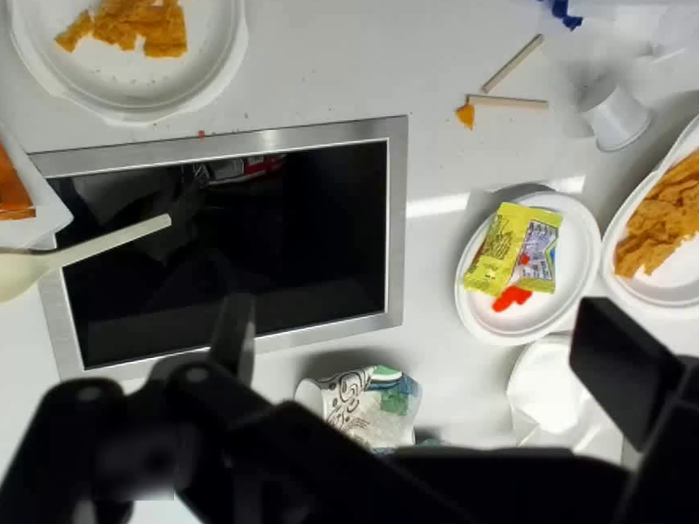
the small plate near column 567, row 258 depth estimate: 57.1 cm.
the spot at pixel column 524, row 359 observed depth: 60.1 cm.
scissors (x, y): Not in frame.
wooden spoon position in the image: column 61, row 257
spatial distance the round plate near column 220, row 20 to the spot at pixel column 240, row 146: 8.7 cm.
